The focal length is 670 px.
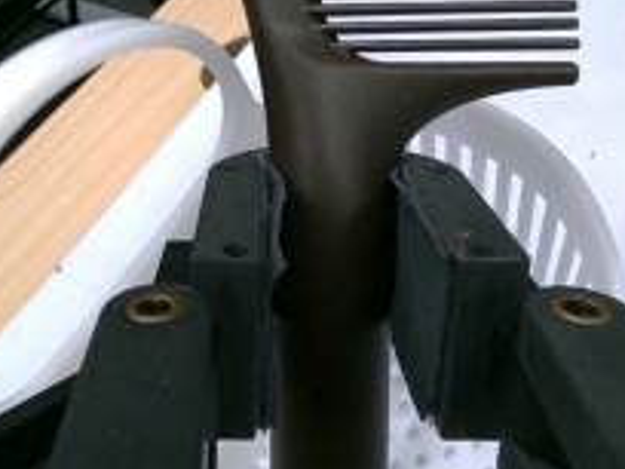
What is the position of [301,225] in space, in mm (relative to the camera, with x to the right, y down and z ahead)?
(-2, -1, 100)

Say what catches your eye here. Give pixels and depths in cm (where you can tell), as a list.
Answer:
- white basket (540, 170)
- comb (356, 38): 9.9 cm

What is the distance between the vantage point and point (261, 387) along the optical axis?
8.6 centimetres

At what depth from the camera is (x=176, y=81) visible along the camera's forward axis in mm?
340

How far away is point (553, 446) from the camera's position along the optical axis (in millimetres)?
72

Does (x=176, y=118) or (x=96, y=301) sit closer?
(x=96, y=301)

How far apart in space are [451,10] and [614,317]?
0.051m

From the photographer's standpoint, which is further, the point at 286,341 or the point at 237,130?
the point at 237,130

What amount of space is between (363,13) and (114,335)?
2.36 inches

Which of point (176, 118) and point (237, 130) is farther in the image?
point (176, 118)

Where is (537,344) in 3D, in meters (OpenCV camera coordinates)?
(0.024, 0.012, 0.073)

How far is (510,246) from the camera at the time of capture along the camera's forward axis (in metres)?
0.082

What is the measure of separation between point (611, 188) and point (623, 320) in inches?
7.02

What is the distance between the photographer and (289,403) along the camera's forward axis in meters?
0.104

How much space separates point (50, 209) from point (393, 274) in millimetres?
247

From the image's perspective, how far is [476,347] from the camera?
8.3cm

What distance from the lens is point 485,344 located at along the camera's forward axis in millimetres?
83

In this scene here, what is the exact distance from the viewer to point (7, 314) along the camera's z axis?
0.911 feet
